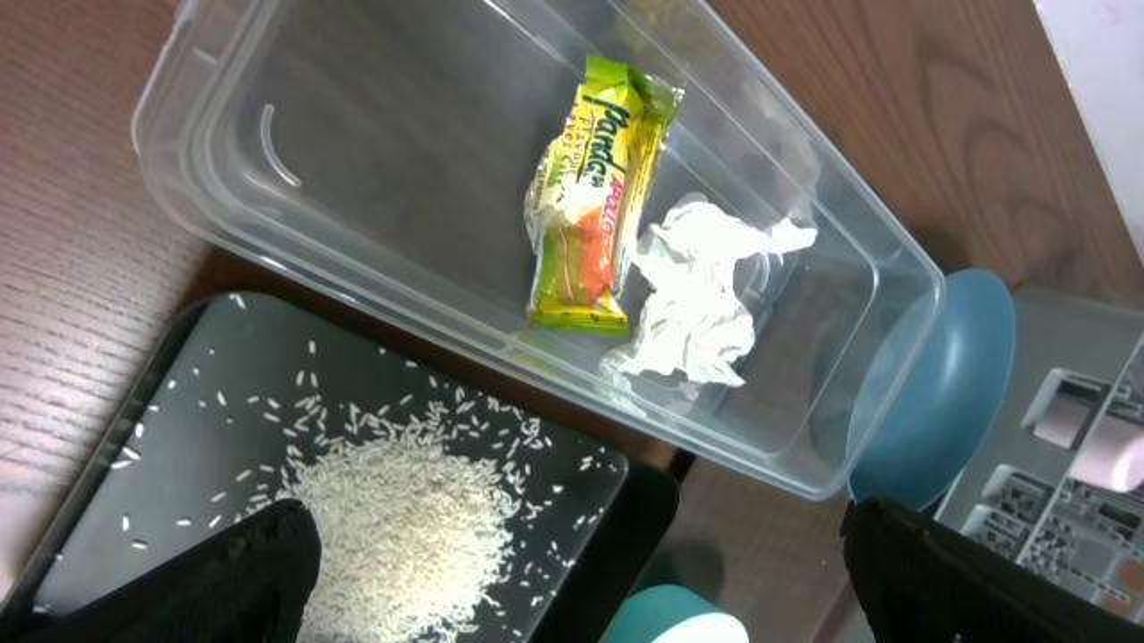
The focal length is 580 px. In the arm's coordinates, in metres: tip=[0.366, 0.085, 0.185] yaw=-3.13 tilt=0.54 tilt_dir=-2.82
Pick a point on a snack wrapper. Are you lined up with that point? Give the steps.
Snack wrapper: pixel (590, 186)
Going straight down, the gripper lands at: (363, 288)
Error right in the picture: about 0.092 m
Error up in the picture: about 0.043 m
Picture right, in the arm's axes = (cos(yaw), sin(yaw)) = (cos(-3.13), sin(-3.13)) = (-1.000, -0.012)
Picture up, in the arm's axes = (-sin(yaw), cos(yaw)) = (0.012, -1.000)
Move = error right * picture right + error up * picture up = 0.092 * (-1.000, -0.012) + 0.043 * (0.012, -1.000) = (-0.091, -0.044) m
Goal = tip + move = (0.366, 0.085) + (-0.091, -0.044) = (0.275, 0.041) m
Distance to move = sqrt((-0.091)^2 + (-0.044)^2) = 0.101 m
Lined up (within 0.02 m)? 0.101 >= 0.02, so no
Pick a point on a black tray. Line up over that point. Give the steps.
Black tray: pixel (233, 350)
Going straight down, the gripper lands at: (363, 288)
Error right in the picture: about -0.052 m
Error up in the picture: about -0.022 m
Picture right, in the arm's axes = (cos(yaw), sin(yaw)) = (cos(-3.13), sin(-3.13)) = (-1.000, -0.012)
Picture up, in the arm's axes = (-sin(yaw), cos(yaw)) = (0.012, -1.000)
Move = error right * picture right + error up * picture up = -0.052 * (-1.000, -0.012) + (-0.022) * (0.012, -1.000) = (0.052, 0.023) m
Goal = tip + move = (0.366, 0.085) + (0.052, 0.023) = (0.418, 0.108) m
Distance to move = sqrt(0.052^2 + 0.023^2) = 0.057 m
Already lined up (within 0.02 m)? 0.057 >= 0.02, so no
